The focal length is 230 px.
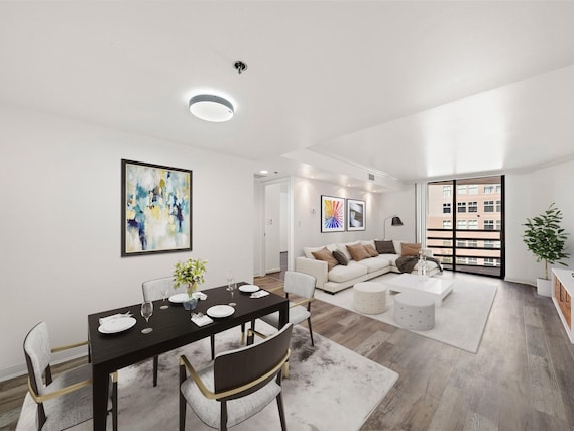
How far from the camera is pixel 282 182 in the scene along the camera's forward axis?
5312 mm

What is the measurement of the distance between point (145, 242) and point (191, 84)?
1.93 m

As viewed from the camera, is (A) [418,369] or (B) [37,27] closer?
(B) [37,27]

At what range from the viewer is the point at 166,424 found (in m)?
1.61

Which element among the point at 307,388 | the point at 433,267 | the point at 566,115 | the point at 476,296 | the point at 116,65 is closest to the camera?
the point at 116,65

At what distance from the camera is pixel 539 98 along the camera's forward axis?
2332mm

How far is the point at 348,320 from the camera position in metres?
3.34

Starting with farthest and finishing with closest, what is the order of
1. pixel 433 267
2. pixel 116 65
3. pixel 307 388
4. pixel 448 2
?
pixel 433 267 > pixel 307 388 > pixel 116 65 > pixel 448 2

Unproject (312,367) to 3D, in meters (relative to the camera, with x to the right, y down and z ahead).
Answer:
(0.24, 1.47, 2.26)

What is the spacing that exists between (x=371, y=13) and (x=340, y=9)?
0.17 meters

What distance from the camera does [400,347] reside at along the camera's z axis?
2.67m

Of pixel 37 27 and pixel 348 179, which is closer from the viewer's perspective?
pixel 37 27

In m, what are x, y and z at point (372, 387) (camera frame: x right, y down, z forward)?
(0.73, 1.47, 2.03)

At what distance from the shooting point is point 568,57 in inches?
60.6

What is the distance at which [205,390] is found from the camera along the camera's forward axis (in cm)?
119

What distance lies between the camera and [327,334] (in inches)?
115

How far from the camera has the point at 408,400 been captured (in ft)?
6.24

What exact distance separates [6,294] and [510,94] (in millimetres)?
5004

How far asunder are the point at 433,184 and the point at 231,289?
7041 millimetres

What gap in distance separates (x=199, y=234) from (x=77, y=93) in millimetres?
1973

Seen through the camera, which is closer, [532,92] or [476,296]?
[532,92]

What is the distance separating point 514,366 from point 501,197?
5009 mm

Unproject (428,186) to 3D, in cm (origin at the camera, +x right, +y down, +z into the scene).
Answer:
(424, -88, 717)
